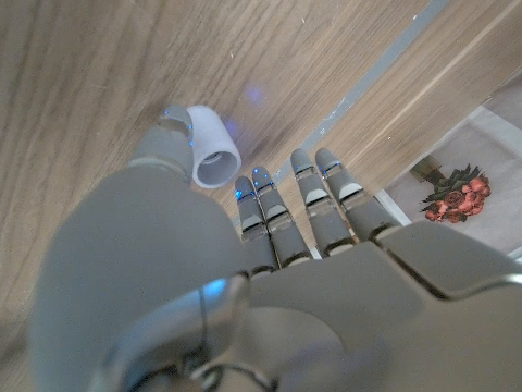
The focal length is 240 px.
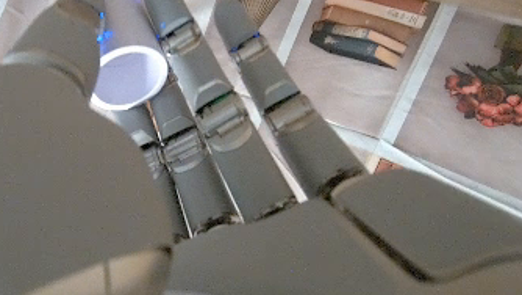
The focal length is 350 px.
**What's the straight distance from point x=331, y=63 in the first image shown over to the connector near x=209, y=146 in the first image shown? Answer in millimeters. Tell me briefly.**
123mm or so.

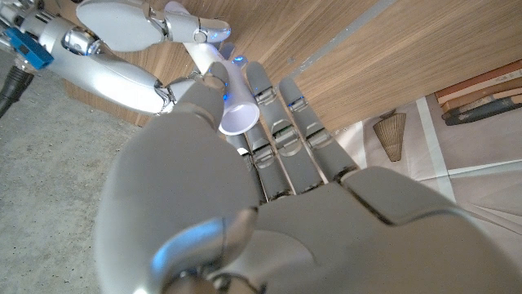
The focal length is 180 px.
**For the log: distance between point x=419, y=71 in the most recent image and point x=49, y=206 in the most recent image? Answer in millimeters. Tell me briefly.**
1036mm

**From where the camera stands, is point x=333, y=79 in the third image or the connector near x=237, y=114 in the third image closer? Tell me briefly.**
the connector near x=237, y=114 in the third image

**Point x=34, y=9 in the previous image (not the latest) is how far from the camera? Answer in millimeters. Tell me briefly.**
699mm, roughly.

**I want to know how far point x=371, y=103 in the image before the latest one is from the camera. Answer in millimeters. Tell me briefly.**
It's about 524mm away.

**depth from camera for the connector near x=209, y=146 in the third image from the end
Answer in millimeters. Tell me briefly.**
The camera is 145mm from the connector near x=209, y=146 in the third image from the end.

